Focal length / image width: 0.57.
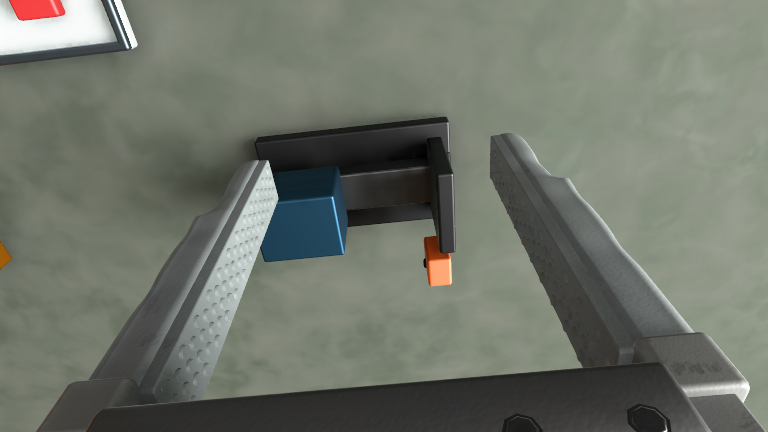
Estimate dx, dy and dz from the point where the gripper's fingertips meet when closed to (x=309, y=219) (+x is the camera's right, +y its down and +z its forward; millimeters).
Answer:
(-46, 20, 114)

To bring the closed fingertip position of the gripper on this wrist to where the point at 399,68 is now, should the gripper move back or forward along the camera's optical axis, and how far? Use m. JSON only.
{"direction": "forward", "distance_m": 0.137}

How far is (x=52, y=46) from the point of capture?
285 millimetres

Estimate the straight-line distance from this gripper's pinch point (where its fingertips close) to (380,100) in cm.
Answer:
16.1

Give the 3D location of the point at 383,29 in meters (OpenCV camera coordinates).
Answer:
(0.000, -0.121, 0.291)

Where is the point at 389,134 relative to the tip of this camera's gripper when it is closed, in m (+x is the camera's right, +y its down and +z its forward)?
(0.005, -0.040, 0.149)

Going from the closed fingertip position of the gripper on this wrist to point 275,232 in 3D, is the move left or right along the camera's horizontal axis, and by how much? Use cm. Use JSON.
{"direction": "left", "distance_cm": 6.8}

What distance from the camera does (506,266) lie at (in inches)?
15.59

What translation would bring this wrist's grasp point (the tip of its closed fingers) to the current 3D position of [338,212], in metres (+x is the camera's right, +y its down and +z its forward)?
(-0.028, 0.016, 0.119)

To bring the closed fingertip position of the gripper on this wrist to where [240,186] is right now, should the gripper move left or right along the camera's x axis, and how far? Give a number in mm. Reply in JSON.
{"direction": "left", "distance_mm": 46}

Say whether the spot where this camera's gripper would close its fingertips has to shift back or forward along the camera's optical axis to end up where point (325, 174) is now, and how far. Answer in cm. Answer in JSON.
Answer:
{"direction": "forward", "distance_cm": 13.3}

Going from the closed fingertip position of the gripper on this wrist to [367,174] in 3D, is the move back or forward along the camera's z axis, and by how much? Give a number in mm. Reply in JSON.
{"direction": "forward", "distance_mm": 147}

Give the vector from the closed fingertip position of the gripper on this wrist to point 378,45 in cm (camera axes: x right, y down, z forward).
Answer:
(-0.2, -9.5, 12.9)

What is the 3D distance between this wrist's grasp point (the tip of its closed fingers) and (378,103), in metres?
0.16

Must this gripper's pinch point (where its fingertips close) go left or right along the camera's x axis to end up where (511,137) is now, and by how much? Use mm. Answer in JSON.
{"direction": "right", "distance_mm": 46}

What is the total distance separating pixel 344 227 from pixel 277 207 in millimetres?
52

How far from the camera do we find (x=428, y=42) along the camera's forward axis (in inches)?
11.63

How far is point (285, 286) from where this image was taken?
1.325 feet

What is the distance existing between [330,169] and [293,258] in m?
0.07
